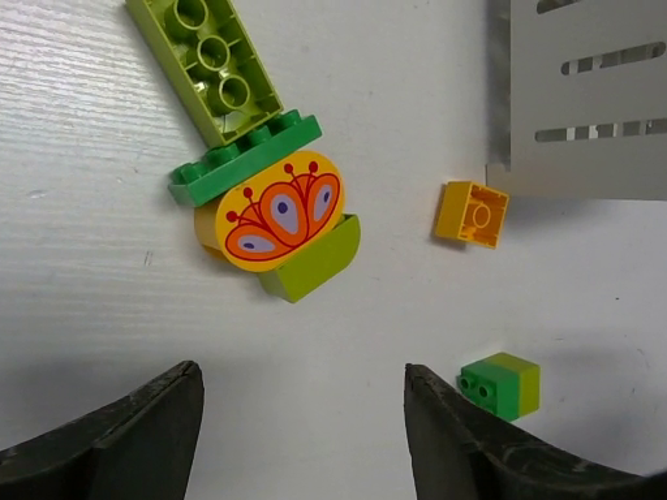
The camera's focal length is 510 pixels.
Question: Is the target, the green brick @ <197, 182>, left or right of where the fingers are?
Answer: Left

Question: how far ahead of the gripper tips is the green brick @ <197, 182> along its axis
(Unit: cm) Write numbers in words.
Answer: Eight centimetres

